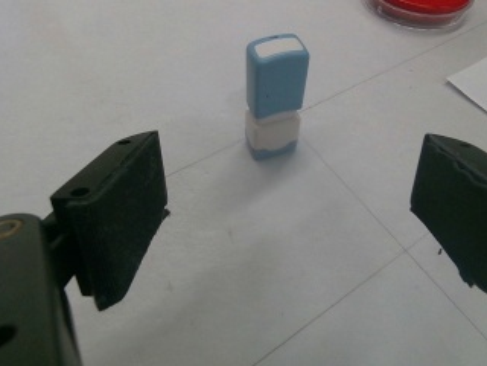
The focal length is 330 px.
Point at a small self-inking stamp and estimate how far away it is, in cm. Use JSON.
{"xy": [277, 57], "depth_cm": 12.2}
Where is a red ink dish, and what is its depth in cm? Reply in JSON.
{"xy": [425, 14], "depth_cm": 22.6}
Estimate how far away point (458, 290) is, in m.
0.137
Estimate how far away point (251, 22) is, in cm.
23.3
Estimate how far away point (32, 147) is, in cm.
16.7
